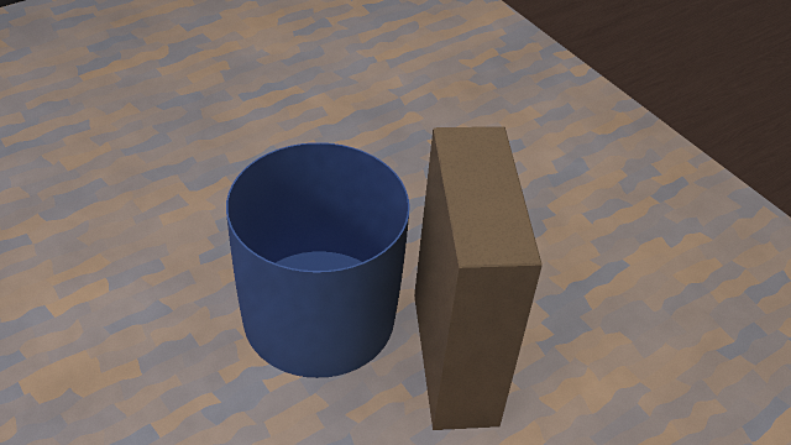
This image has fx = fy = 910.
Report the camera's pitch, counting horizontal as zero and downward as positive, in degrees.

46

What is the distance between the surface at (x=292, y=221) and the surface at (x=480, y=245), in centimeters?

19

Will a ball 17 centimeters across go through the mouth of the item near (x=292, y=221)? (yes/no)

no

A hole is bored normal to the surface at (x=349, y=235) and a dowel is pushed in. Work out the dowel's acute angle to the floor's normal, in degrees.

87

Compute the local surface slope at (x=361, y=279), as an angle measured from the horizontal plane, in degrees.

90

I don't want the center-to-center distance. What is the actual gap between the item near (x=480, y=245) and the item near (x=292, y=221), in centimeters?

1

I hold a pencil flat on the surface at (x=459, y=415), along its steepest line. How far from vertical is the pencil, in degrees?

0

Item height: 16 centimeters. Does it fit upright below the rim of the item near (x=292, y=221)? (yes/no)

no

